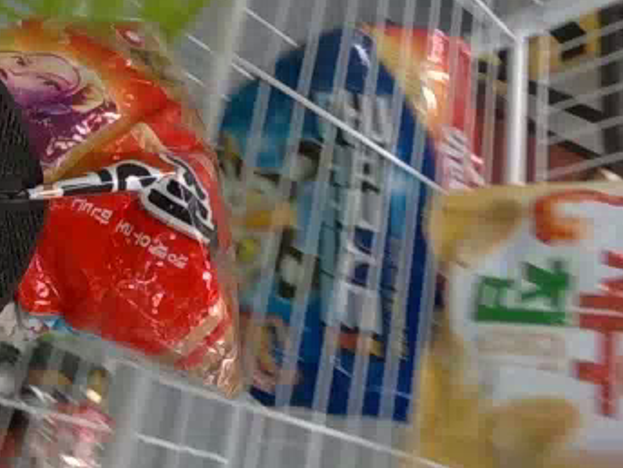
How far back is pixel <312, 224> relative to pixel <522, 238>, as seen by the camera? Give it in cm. roughly 7 cm
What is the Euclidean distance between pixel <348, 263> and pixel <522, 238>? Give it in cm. roughly 11 cm
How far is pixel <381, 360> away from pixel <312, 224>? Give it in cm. roughly 10 cm
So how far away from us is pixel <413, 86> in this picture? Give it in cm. roughly 49 cm
